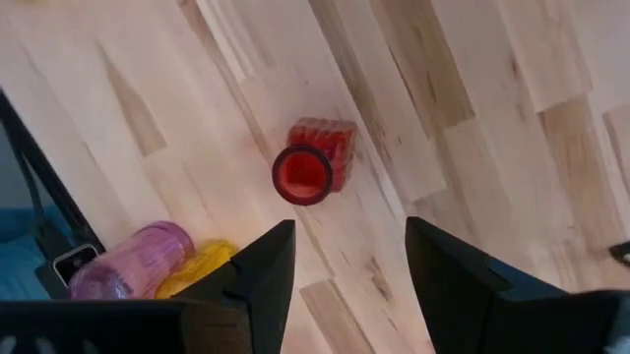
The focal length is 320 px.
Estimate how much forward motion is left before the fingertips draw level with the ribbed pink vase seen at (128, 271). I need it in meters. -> 0.124
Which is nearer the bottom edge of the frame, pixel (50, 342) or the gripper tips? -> pixel (50, 342)
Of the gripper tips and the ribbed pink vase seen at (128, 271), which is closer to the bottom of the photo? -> the ribbed pink vase seen at (128, 271)
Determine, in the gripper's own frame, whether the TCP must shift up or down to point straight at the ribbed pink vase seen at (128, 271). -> down
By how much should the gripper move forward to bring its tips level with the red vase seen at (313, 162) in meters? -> 0.083
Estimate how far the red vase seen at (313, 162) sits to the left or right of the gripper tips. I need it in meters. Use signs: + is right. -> -0.016
